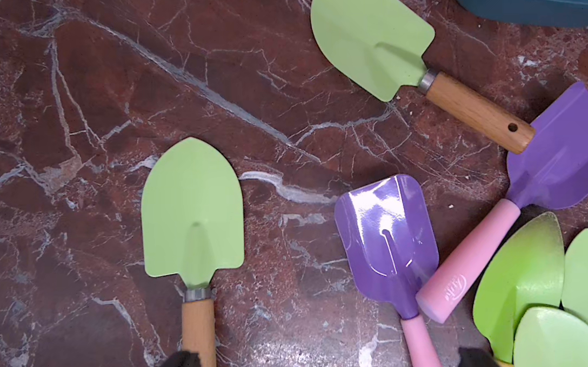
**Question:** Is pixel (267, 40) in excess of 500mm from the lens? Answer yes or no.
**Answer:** No

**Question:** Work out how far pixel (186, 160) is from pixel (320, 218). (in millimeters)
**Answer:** I get 112mm.

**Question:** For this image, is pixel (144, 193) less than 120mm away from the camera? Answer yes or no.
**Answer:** No

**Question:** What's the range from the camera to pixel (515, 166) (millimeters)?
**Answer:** Roughly 272mm from the viewpoint.

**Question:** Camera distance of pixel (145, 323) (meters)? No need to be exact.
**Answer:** 0.30m.

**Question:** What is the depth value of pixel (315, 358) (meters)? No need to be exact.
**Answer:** Somewhere near 0.29m.

